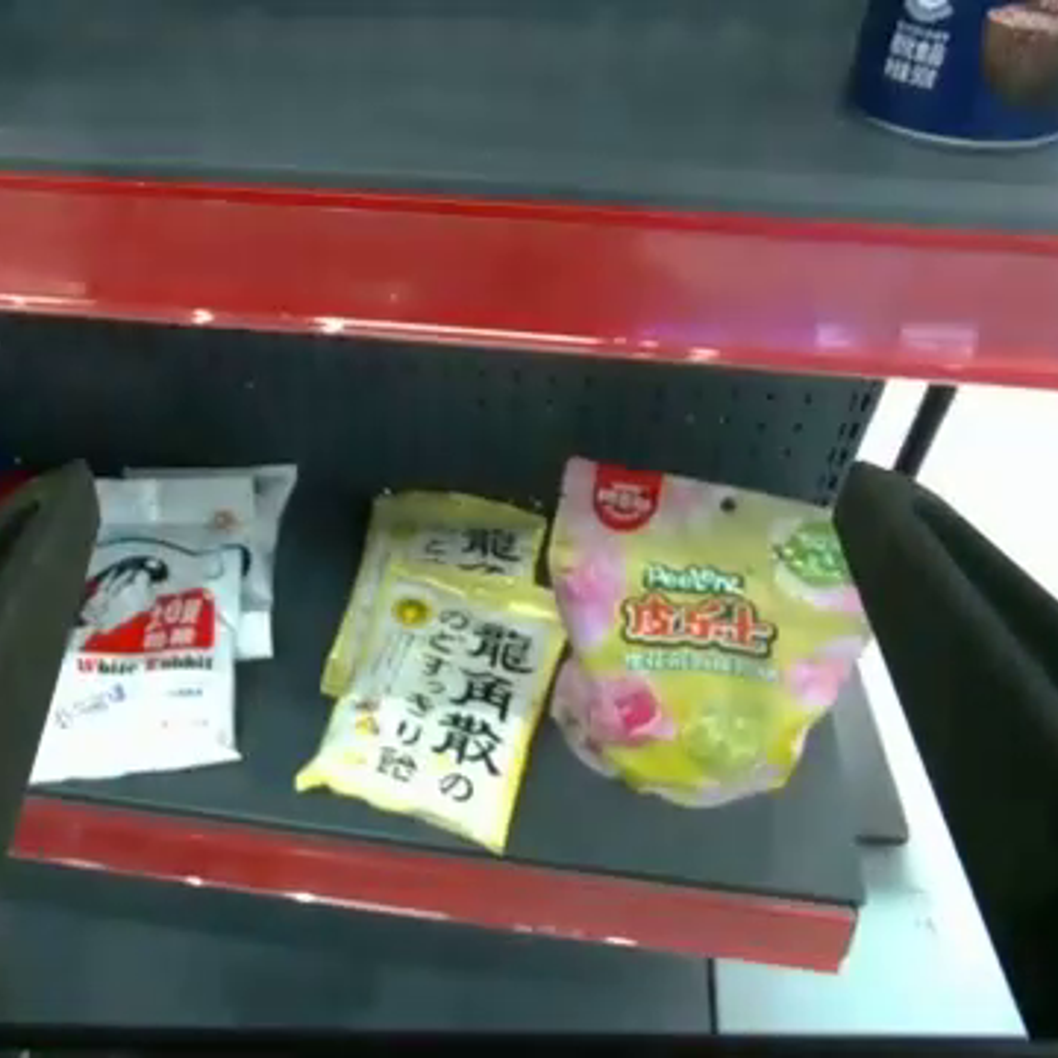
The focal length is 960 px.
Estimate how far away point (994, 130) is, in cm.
27.4
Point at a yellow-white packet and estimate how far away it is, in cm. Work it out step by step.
Pixel: (427, 739)
Edges: (359, 668), (535, 724)
Span in pixels = sqrt((535 - 359)^2 + (724 - 668)^2) = 185 px
Actual span ≈ 11.9 cm
Depth = focal length * actual span / span in pixels = 960 * 11.9 / 185 = 61.8 cm
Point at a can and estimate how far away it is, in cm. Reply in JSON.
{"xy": [974, 69], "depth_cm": 26.5}
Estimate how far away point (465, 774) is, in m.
0.59
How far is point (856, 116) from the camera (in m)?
0.30
